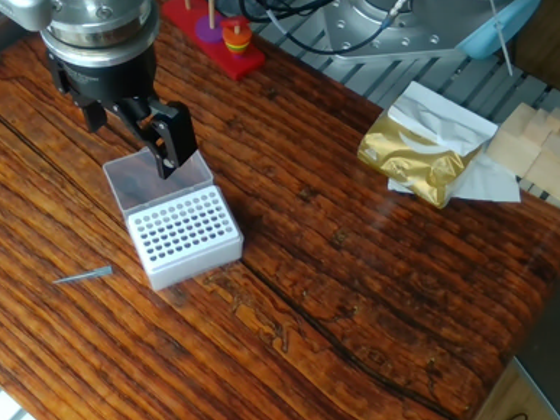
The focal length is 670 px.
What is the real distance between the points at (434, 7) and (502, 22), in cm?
9.6
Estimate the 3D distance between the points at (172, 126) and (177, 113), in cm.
1.1
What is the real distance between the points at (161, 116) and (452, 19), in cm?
51.3
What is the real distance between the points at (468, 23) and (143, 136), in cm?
50.9
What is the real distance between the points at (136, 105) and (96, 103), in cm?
10.3
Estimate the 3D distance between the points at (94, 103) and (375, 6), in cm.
53.0
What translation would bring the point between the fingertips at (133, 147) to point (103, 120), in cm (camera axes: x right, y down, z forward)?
-3.2, -2.7, 1.2
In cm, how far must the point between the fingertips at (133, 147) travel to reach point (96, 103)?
5.4
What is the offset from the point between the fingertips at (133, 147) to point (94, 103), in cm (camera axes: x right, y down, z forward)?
-3.4, -4.0, -1.5
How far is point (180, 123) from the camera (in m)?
0.552
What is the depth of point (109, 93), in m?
0.525
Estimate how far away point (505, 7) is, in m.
0.842
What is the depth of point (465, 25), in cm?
87.5
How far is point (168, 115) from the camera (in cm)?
53.9
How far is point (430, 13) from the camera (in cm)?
91.2
